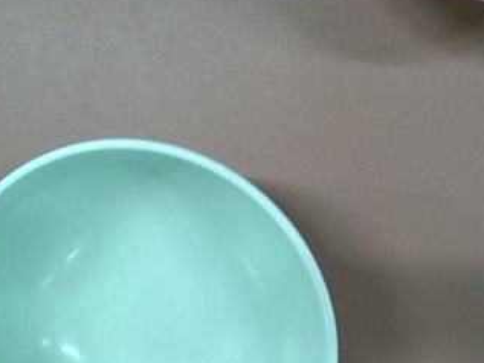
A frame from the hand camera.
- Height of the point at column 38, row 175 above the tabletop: 5cm
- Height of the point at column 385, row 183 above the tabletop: 0cm
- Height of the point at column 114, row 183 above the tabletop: 3cm
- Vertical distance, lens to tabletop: 23cm
